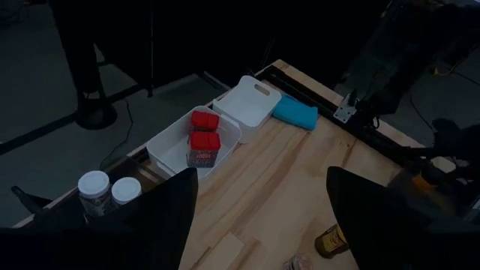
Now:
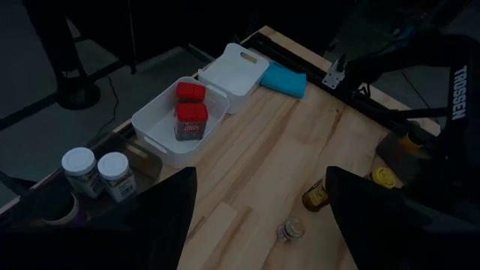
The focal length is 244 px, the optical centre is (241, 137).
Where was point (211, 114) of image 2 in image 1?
[223, 143]
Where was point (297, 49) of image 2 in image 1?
[309, 83]
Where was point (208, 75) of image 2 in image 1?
[222, 105]
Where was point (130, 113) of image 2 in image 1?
[145, 137]
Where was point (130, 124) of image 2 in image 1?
[144, 148]
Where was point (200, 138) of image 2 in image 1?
[211, 166]
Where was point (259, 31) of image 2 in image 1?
[273, 64]
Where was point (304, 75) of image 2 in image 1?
[315, 108]
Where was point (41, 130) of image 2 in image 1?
[58, 147]
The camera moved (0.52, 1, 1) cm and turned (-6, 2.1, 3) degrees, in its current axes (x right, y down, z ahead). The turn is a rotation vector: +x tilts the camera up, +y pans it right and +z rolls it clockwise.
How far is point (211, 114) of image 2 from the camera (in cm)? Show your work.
In image 1: (223, 143)
Lens distortion: small
With the camera's turn undone = (223, 143) rotated by (6, -2.1, -3) degrees = (214, 119)
Parallax in y = 119 − 114 = 5 px, too small to triangulate
Depth by eye ≈ 62.2 cm
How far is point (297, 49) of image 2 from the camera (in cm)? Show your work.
In image 1: (309, 83)
Lens distortion: small
With the camera's turn undone = (309, 83) rotated by (6, -2.1, -3) degrees = (298, 53)
Parallax in y = 53 − 49 = 4 px, too small to triangulate
Depth by eye ≈ 94.3 cm
